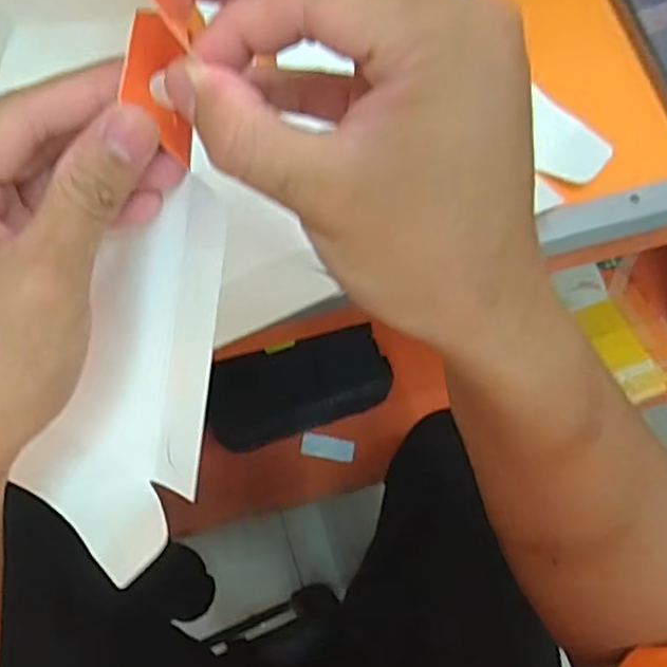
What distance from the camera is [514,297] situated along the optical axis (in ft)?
0.691

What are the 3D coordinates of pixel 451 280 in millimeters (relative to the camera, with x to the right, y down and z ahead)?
(31, -12, 199)

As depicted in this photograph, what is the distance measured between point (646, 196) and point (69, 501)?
36.0 centimetres

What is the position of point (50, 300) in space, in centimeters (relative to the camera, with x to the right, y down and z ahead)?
(-8.2, -0.8, 18.6)

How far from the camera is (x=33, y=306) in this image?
7.21 inches

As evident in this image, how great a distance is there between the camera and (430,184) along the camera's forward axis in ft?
0.619

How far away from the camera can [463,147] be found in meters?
0.186

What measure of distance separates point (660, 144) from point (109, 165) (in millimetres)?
378

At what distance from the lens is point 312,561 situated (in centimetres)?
111.3

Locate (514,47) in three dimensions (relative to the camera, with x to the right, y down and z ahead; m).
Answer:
(0.042, -0.068, 0.187)

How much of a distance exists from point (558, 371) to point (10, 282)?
0.548 feet

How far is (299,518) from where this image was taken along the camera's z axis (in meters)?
1.143

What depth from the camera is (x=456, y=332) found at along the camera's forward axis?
0.681ft

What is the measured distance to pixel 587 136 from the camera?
426 millimetres

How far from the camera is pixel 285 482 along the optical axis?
99.4cm
